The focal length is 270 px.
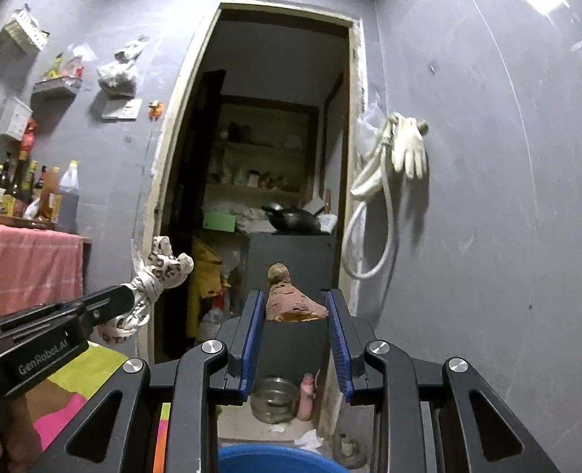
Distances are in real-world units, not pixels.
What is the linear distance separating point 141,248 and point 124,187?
0.752ft

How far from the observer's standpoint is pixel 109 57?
77.2 cm

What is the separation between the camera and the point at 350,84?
99.9cm

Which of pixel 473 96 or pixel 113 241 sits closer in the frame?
pixel 473 96

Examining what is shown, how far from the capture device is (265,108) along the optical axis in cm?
220.5

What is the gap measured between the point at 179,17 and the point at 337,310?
1.394 m

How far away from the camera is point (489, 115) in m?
0.425

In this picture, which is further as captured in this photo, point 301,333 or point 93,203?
point 301,333

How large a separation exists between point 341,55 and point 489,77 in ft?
4.477

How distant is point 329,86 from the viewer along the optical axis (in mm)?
1888

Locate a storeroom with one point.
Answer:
[268,198]

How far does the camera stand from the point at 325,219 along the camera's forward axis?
1582mm

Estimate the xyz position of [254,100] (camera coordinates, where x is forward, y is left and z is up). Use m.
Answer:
(2.141, 0.330, 1.217)

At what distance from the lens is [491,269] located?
429 mm

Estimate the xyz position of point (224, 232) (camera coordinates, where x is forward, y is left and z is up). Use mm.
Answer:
(1996, 510, 27)

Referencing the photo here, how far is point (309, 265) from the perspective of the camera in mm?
1269

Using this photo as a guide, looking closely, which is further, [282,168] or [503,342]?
[282,168]
